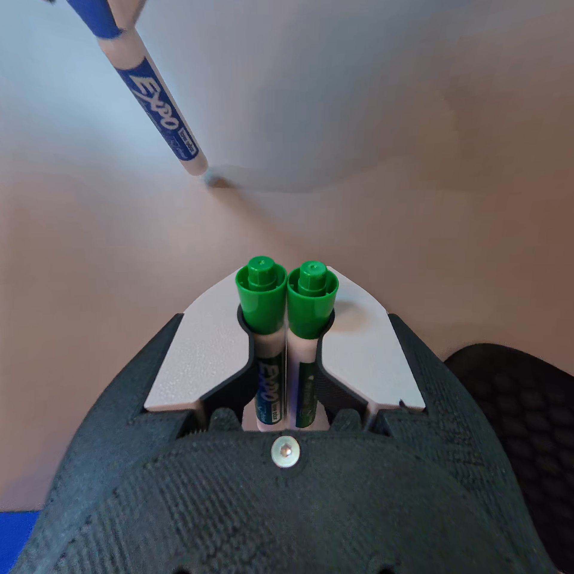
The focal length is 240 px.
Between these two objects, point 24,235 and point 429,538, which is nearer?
point 429,538

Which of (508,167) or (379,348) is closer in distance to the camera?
(379,348)

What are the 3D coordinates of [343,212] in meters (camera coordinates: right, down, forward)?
(0.046, -0.062, 0.198)

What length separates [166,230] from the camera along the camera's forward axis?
0.207 meters

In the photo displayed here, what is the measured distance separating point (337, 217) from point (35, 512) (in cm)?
36.4

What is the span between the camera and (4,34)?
0.214 meters

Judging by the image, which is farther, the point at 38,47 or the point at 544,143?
the point at 38,47

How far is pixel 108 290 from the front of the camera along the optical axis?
209 millimetres

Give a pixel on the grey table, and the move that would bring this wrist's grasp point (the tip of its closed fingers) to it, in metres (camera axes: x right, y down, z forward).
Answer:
(372, 155), offset (0.070, -0.098, 0.052)

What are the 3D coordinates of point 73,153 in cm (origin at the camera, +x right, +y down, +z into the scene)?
(-18.6, -11.7, 21.1)

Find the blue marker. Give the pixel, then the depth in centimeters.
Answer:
[155,102], 12.0 centimeters

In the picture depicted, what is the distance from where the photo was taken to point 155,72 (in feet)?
0.367

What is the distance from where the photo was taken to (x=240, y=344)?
0.080 m

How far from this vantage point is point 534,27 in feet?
0.616

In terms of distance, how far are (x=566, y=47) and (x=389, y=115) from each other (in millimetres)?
141

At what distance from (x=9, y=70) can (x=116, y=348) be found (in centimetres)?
26.4

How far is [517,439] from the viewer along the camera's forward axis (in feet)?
0.560

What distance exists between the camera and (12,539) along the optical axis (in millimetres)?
182

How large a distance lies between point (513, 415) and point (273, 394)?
180mm
